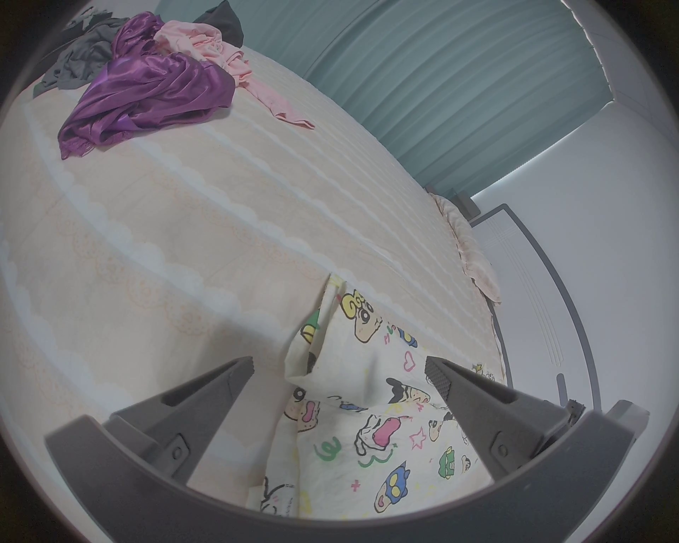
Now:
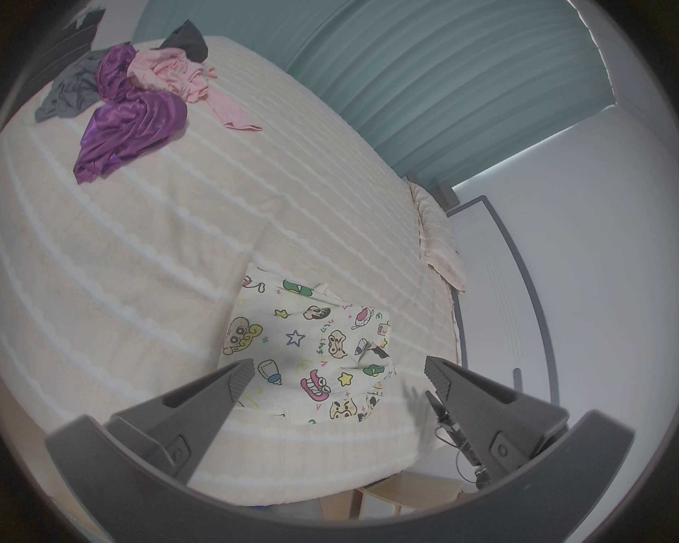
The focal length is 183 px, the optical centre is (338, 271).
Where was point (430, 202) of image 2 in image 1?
[457, 213]
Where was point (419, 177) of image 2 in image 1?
[437, 190]
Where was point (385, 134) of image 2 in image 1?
[404, 146]
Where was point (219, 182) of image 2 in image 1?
[291, 179]
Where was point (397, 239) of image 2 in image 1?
[448, 255]
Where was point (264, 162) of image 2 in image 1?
[331, 163]
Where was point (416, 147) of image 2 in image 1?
[435, 158]
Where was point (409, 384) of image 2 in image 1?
hidden
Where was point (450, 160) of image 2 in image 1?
[468, 170]
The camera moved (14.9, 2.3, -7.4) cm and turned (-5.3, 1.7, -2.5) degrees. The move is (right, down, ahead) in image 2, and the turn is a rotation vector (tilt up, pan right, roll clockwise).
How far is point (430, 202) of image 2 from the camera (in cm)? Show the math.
In image 1: (457, 213)
Lens distortion: too large to triangulate
Depth: about 105.4 cm
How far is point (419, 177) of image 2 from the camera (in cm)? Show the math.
In image 1: (437, 190)
Lens distortion: too large to triangulate
Depth: about 145.6 cm
